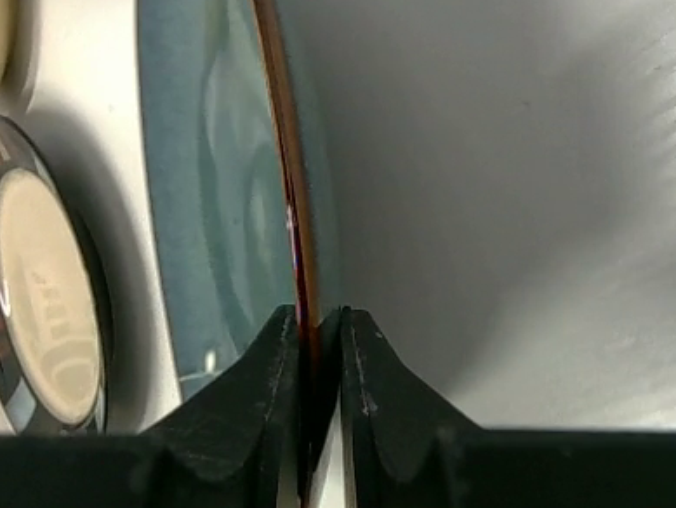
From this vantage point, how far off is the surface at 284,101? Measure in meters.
0.122
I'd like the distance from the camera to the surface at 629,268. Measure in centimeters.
15.8
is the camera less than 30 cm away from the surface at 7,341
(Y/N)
N
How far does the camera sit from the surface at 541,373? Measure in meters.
0.181
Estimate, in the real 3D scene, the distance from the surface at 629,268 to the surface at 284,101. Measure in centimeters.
9.0
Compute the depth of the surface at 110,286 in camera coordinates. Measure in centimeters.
36.4
